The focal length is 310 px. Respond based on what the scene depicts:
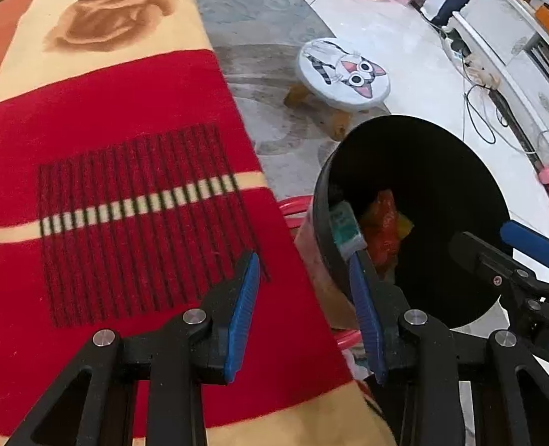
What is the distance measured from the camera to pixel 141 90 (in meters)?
0.207

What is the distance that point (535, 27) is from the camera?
747 mm

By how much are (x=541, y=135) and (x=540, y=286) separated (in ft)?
4.681

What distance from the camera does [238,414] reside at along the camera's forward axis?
14.6 cm

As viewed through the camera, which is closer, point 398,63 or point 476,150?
point 476,150

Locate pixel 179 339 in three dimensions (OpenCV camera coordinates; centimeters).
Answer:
(-2.5, 3.1, 7.4)

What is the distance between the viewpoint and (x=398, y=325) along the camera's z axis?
0.254ft

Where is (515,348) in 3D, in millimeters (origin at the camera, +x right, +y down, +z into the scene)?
(62, 36, 58)

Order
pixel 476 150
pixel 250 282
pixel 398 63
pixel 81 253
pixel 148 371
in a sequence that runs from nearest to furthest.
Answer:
pixel 148 371 < pixel 250 282 < pixel 81 253 < pixel 476 150 < pixel 398 63

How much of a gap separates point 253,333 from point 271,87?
2.742 feet

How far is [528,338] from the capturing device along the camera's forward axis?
0.292 ft

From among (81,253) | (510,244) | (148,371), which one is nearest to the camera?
(148,371)

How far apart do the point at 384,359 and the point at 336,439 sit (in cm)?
12.3

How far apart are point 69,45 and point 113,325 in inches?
10.00

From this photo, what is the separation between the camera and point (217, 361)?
2.86 inches

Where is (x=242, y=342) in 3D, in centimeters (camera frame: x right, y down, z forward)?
(-1.0, 3.6, 8.8)

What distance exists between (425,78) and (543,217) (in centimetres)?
78.2

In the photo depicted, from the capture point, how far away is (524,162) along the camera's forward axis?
100.2 cm

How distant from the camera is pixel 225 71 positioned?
852 millimetres

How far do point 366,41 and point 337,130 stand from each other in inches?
22.70

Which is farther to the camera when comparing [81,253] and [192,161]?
[192,161]

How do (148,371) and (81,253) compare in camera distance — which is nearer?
(148,371)

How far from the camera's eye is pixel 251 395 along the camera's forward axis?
152mm
